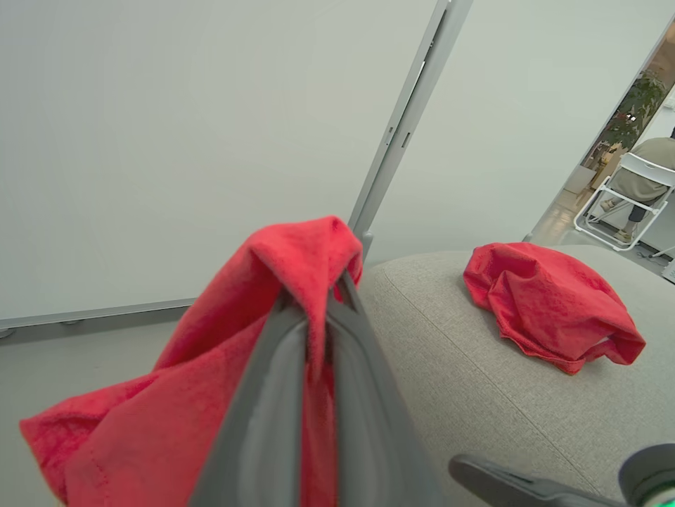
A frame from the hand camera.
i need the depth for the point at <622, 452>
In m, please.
0.363
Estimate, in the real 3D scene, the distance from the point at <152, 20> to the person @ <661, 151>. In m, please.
3.536
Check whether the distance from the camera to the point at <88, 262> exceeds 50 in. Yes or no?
no
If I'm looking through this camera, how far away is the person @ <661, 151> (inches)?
104.8
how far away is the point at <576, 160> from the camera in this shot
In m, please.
1.324
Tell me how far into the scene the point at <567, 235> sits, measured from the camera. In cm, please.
303.2
